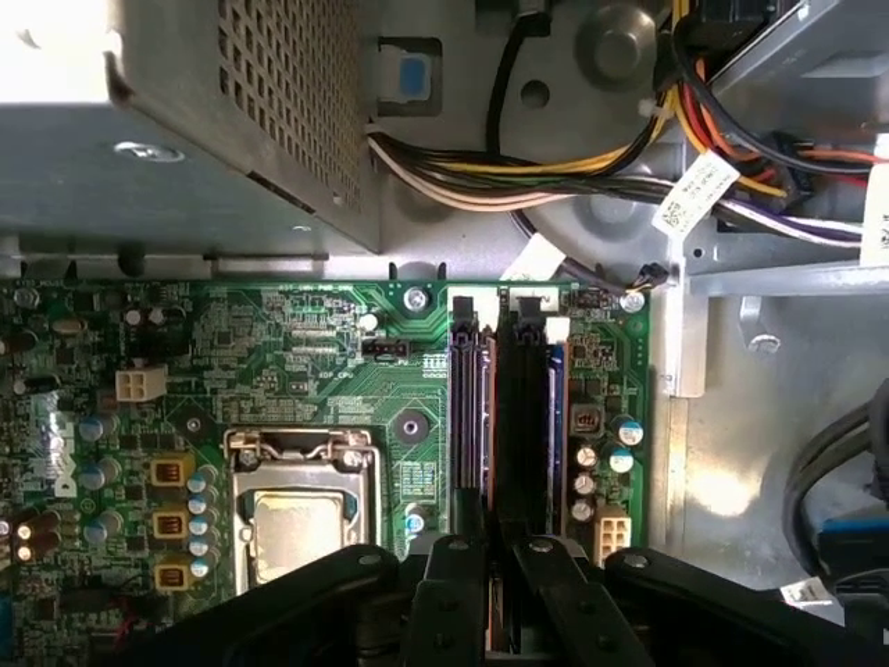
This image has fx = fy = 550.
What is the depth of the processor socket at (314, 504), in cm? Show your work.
Real span ≈ 5.1 cm
Opposite edges: (232, 511), (381, 500)
Apparent span = √((381 − 232)² + (511 − 500)²) = 149 px
Distance = focal length × real span / apparent span = 550 × 5.1 / 149 = 18.8 cm
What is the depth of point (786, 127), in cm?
16.5
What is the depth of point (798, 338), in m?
0.20
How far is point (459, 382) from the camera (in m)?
0.16
